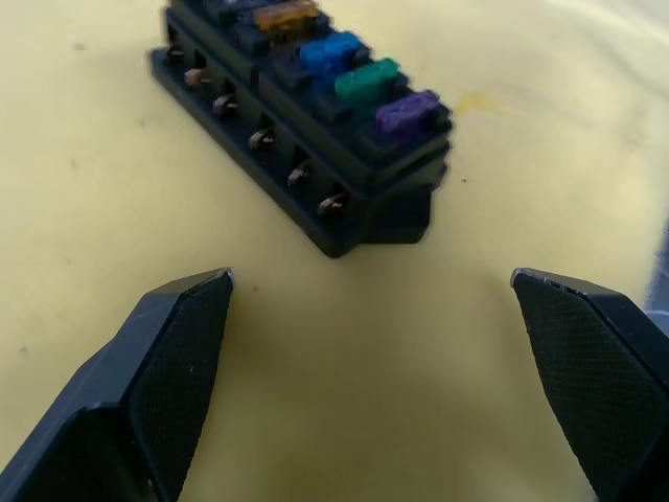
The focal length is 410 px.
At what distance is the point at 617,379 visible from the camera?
0.215 ft

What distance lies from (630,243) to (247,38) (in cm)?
14.3

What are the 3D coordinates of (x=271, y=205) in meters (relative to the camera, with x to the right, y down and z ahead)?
(-0.019, -0.013, 0.125)

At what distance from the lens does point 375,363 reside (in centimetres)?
10.1

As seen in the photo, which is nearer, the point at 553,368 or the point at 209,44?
the point at 553,368

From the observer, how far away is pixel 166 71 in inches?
5.22

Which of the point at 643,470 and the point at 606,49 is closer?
the point at 643,470

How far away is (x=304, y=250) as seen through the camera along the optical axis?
0.389 ft

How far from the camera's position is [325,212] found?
0.371ft

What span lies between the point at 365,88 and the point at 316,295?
5.7 centimetres

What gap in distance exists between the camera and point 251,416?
0.086 metres

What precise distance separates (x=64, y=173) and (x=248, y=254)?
0.188ft

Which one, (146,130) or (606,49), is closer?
(146,130)

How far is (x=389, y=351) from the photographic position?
0.342 feet

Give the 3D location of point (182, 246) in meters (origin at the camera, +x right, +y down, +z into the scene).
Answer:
(-0.041, -0.001, 0.111)

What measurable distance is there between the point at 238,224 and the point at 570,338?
0.287ft

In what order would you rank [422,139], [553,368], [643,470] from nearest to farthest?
[643,470]
[553,368]
[422,139]

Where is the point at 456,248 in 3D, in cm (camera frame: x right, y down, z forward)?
(3.7, 0.0, 12.6)

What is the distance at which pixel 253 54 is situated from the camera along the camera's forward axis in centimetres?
11.5

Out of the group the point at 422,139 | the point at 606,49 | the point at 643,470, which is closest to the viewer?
the point at 643,470

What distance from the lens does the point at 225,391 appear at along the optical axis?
8.9 cm

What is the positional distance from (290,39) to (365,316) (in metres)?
0.084

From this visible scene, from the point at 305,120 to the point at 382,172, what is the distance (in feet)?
0.083
